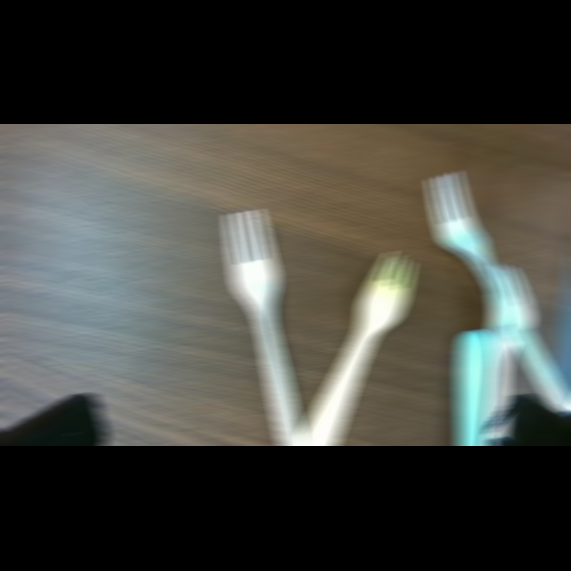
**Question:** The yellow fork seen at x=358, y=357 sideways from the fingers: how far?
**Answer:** Around 0.034 m to the right.

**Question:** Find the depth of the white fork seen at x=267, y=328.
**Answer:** About 0.265 m.

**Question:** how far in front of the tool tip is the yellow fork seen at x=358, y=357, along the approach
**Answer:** Something like 0.147 m.

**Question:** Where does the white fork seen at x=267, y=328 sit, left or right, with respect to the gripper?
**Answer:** left

